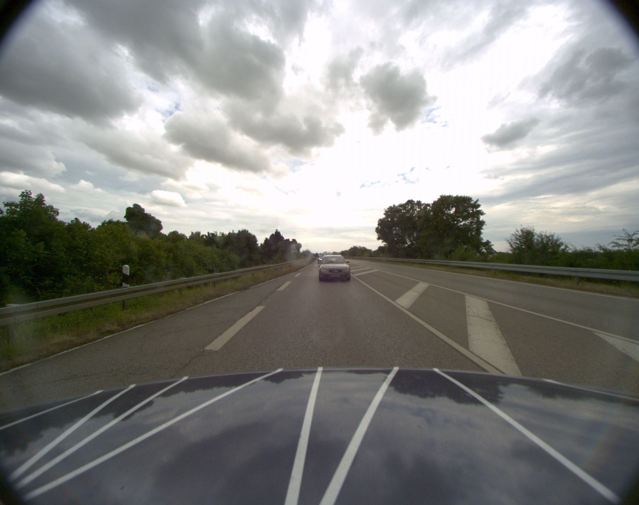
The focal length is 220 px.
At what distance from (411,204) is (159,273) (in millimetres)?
33663

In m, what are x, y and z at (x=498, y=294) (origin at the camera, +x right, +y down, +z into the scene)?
(6.44, 1.41, 8.12)

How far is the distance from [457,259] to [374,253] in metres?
36.5

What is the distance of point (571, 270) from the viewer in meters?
10.6

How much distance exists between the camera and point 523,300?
7.09m

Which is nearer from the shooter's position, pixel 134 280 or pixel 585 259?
pixel 585 259

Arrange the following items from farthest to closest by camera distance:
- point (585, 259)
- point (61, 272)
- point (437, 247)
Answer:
point (437, 247)
point (61, 272)
point (585, 259)

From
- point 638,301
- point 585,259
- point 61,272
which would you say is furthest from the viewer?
point 61,272

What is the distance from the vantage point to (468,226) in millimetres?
24850

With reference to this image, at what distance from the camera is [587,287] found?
8.29 metres

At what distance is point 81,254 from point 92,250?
0.51 meters

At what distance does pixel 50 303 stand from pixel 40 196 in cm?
557

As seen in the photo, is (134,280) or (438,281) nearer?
(438,281)

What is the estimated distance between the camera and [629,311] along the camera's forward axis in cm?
573

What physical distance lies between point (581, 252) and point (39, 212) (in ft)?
85.7

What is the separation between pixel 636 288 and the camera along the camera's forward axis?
26.8 feet

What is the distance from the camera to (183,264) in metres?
21.2

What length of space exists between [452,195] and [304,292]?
2612 centimetres

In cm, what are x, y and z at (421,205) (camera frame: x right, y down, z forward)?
(1522, -747, 3390)

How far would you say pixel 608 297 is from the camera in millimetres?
7083

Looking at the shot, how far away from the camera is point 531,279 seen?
38.4 feet

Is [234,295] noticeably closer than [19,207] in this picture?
Yes

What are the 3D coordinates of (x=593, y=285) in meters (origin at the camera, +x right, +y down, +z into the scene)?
(11.50, 1.28, 9.48)
